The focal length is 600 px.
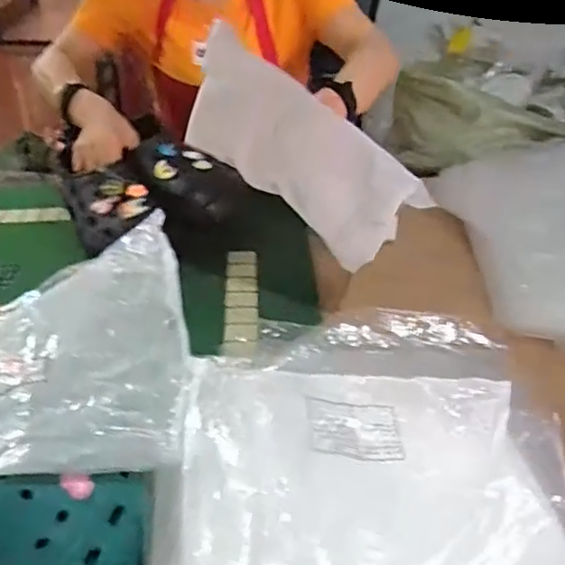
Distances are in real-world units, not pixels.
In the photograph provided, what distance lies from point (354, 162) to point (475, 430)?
0.294 m

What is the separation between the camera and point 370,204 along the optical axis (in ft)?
2.114

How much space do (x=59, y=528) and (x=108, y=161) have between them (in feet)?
1.660

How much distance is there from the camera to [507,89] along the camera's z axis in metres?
1.094

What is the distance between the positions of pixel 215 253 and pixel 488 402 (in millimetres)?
406

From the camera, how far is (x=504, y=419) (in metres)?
0.503

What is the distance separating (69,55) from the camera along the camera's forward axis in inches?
37.01

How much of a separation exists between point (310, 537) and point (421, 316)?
0.956 ft

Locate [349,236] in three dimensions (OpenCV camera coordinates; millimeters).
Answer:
(77, -53, 690)

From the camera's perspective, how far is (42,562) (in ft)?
1.363

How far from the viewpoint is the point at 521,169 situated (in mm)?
919

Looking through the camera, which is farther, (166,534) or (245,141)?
(245,141)

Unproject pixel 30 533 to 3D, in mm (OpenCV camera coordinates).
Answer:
(-177, 176, 422)

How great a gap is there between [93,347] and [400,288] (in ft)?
1.382

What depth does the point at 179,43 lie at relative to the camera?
0.972 metres

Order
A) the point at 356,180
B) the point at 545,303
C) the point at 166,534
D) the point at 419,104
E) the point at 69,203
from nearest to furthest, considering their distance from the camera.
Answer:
the point at 166,534 < the point at 356,180 < the point at 545,303 < the point at 69,203 < the point at 419,104

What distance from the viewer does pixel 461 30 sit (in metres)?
2.161

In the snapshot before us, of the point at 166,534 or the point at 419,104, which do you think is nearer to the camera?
the point at 166,534

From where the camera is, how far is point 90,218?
0.766 m

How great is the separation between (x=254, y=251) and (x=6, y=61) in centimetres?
136.4

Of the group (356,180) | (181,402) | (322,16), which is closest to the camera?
(181,402)

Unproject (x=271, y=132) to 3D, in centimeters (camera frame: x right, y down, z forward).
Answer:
(-1.3, -16.8, 67.2)

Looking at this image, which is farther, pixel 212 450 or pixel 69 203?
pixel 69 203
